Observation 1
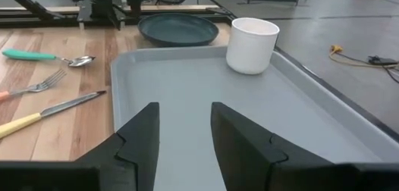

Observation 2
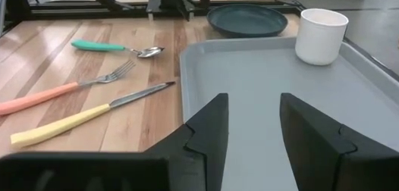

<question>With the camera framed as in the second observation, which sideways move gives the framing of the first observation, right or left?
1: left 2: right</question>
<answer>2</answer>
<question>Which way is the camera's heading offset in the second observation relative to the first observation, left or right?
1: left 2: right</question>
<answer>1</answer>
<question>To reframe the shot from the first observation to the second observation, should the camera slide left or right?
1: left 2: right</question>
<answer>1</answer>
